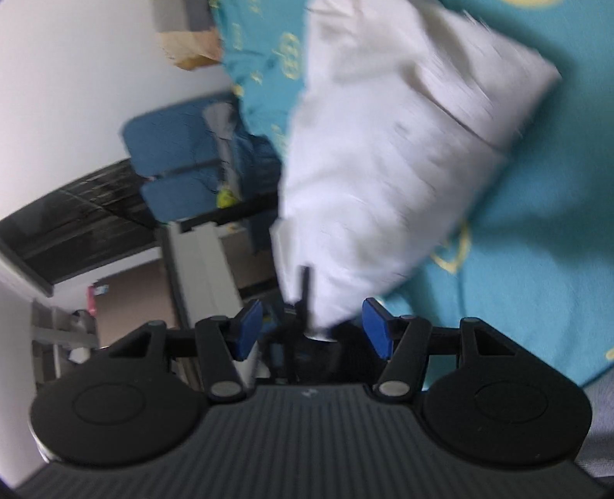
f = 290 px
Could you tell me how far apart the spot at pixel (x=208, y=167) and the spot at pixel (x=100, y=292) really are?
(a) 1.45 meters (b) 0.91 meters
a
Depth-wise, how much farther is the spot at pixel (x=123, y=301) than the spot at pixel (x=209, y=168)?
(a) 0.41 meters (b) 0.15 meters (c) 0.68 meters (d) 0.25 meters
a
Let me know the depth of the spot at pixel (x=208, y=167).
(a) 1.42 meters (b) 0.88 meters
a
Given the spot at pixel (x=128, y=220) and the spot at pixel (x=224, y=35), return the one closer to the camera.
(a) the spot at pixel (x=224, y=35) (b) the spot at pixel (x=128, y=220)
a
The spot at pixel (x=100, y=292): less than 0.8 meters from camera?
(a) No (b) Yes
a
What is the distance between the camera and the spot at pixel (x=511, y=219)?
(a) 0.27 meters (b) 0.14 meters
b
